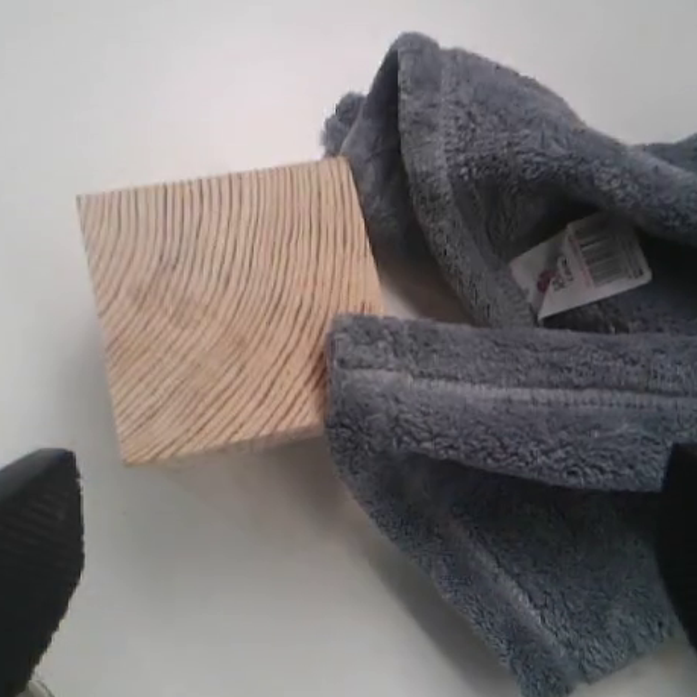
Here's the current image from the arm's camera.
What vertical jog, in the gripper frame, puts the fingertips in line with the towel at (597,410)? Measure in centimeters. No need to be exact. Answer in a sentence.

Move the gripper 3 cm down.

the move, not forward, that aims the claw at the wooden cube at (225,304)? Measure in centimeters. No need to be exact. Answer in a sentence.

Shift it 4 cm left and 0 cm up.

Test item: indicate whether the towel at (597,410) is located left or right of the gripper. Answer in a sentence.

It's right for the towel at (597,410).

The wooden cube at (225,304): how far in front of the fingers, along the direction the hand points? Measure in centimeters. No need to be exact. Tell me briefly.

Approx. 10 cm.

